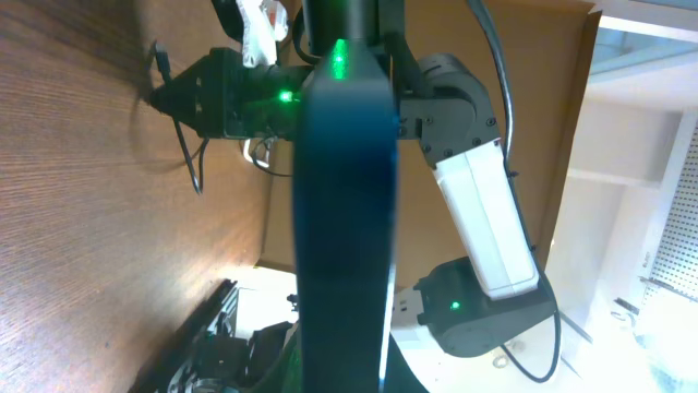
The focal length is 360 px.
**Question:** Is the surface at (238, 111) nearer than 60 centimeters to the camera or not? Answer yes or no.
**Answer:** Yes.

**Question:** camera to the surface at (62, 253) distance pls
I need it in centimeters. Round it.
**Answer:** 24 centimeters.

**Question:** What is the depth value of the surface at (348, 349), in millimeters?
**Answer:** 62 millimeters.

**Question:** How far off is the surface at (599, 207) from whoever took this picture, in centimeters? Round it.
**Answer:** 229 centimeters.

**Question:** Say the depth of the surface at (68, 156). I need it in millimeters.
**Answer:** 236 millimeters.

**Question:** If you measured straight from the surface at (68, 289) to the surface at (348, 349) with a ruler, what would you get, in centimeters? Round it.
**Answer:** 28 centimeters.

